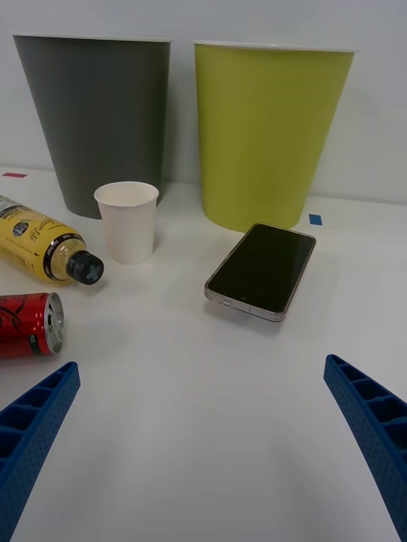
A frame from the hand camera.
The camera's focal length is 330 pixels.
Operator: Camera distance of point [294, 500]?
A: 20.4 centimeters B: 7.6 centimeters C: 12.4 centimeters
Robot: A: 20.4 centimeters
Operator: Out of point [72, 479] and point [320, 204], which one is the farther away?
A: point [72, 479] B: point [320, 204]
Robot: B: point [320, 204]
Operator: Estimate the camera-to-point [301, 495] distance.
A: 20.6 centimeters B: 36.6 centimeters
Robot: A: 20.6 centimeters
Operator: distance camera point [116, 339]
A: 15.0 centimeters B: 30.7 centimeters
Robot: B: 30.7 centimeters
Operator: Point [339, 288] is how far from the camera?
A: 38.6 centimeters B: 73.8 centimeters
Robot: A: 38.6 centimeters
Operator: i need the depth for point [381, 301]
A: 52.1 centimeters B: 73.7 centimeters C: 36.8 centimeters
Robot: C: 36.8 centimeters
